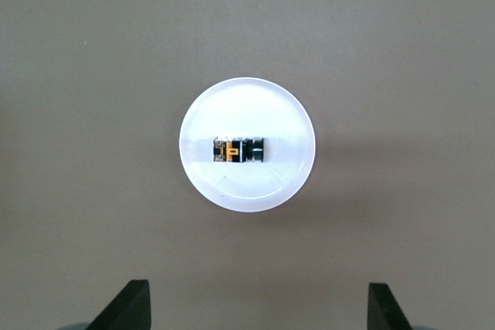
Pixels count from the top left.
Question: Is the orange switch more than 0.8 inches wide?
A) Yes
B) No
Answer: A) Yes

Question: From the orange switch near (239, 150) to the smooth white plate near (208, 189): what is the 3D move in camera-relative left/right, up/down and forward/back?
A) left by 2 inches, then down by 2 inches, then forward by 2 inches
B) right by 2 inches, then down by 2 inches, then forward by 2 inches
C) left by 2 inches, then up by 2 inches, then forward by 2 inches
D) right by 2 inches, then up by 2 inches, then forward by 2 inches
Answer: A) left by 2 inches, then down by 2 inches, then forward by 2 inches

